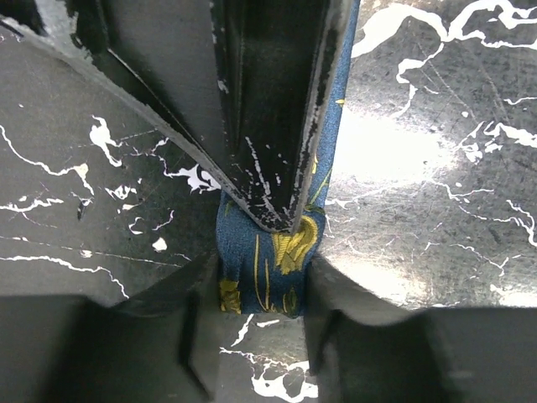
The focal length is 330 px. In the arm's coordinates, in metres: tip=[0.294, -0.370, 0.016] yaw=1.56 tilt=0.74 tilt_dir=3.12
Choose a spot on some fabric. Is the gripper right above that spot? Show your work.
Fabric: at (263, 268)
Spot straight below the gripper: (265, 247)
Gap right in the picture ≈ 0.000 m
Gap up in the picture ≈ 0.000 m
Picture right, in the arm's axes = (cos(yaw), sin(yaw)) = (cos(1.56), sin(1.56)) = (0.011, 1.000)
Picture up, in the arm's axes = (-sin(yaw), cos(yaw)) = (-1.000, 0.011)
Move = gap right * picture right + gap up * picture up = 0.000 * (0.011, 1.000) + 0.000 * (-1.000, 0.011) = (0.000, 0.000) m
Goal = tip + move = (0.294, -0.370) + (0.000, 0.000) = (0.294, -0.370) m
Distance to move = sqrt(0.000^2 + 0.000^2) = 0.000 m
Lined up (within 0.02 m)? 0.000 < 0.02, so yes
